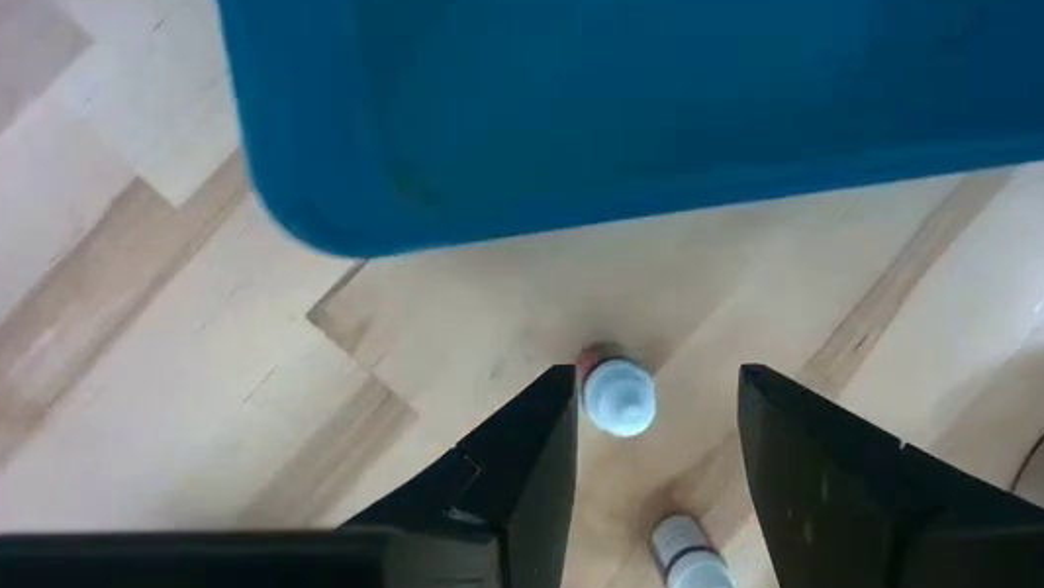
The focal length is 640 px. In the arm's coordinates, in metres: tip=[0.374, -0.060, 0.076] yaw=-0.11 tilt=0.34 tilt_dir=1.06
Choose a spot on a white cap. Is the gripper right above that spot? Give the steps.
White cap: pixel (619, 391)
Spot straight below the gripper: (622, 356)
Error right in the picture ~ -0.002 m
Error up in the picture ~ -0.007 m
Picture right, in the arm's axes = (cos(yaw), sin(yaw)) = (cos(-0.11), sin(-0.11)) = (0.994, -0.110)
Picture up, in the arm's axes = (-sin(yaw), cos(yaw)) = (0.110, 0.994)
Move = error right * picture right + error up * picture up = -0.002 * (0.994, -0.110) + (-0.007) * (0.110, 0.994) = (-0.003, -0.007) m
Goal = tip + move = (0.374, -0.060) + (-0.003, -0.007) = (0.371, -0.067) m
Length of the move = sqrt((-0.003)**2 + (-0.007)**2) = 0.008 m
Lined up (within 0.02 m)? 0.008 < 0.02, so yes
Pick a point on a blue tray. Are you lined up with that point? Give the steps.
Blue tray: pixel (498, 87)
Spot straight below the gripper: (622, 356)
Error right in the picture ~ -0.032 m
Error up in the picture ~ 0.073 m
Picture right, in the arm's axes = (cos(yaw), sin(yaw)) = (cos(-0.11), sin(-0.11)) = (0.994, -0.110)
Picture up, in the arm's axes = (-sin(yaw), cos(yaw)) = (0.110, 0.994)
Move = error right * picture right + error up * picture up = -0.032 * (0.994, -0.110) + 0.073 * (0.110, 0.994) = (-0.024, 0.076) m
Goal = tip + move = (0.374, -0.060) + (-0.024, 0.076) = (0.350, 0.016) m
Length of the move = sqrt((-0.024)**2 + 0.076**2) = 0.080 m
Lined up (within 0.02 m)? 0.080 >= 0.02, so no
